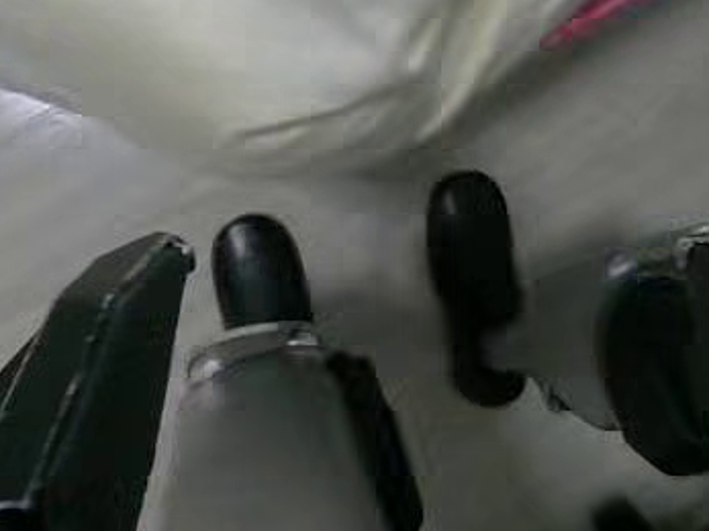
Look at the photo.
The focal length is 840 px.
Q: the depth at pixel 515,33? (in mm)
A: 248mm
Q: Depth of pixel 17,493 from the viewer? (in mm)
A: 70mm
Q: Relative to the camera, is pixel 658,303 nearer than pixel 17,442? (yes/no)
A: no
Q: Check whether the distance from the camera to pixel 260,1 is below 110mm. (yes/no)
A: no
